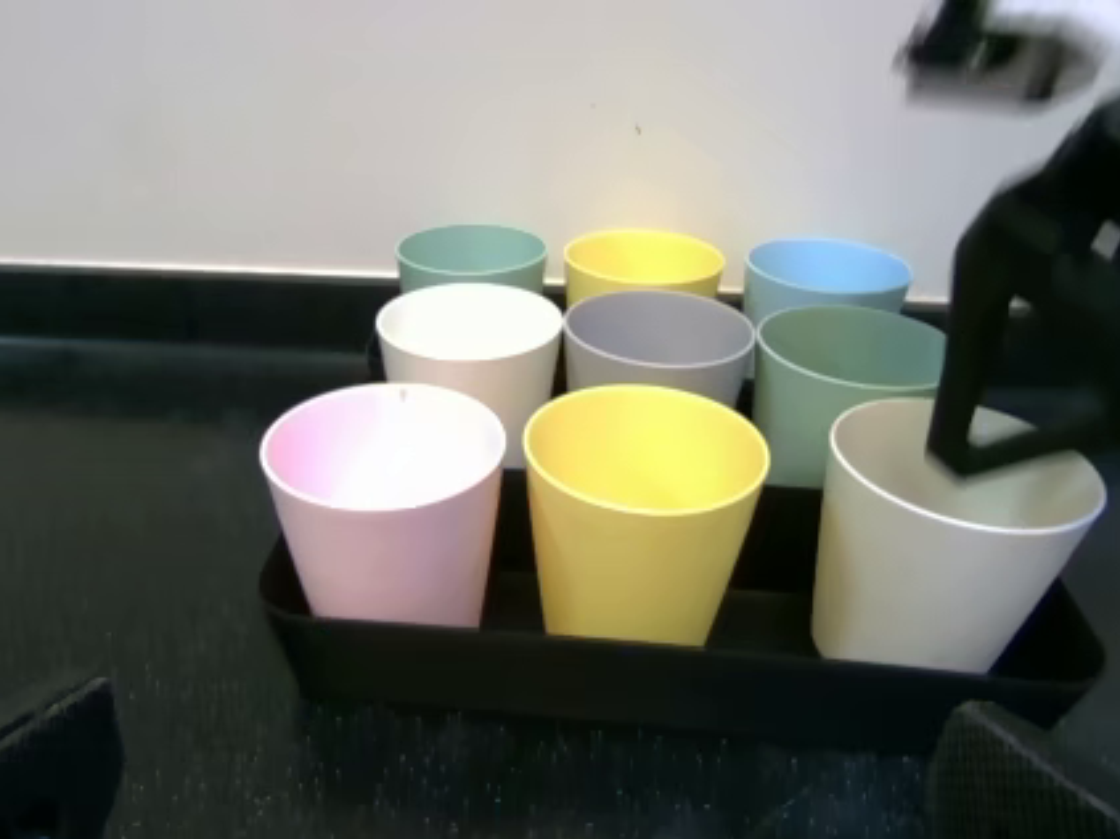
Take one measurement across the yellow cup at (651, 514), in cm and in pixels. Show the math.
Physical size: about 7.2 cm
Opposite edges: (532, 504), (750, 523)
Size in pixels = sqrt((750 - 532)^2 + (523 - 504)^2) = 219 px
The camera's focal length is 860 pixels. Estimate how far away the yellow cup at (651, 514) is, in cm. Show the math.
Distance = focal length * physical size / size in pixels = 860 * 7.2 / 219 = 28.3 cm
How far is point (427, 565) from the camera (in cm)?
28.0
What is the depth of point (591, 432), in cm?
33.0
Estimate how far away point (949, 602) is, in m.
0.274
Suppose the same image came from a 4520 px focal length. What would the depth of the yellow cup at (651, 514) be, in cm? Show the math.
Distance = focal length * physical size / size in pixels = 4520 * 7.2 / 219 = 148.6 cm
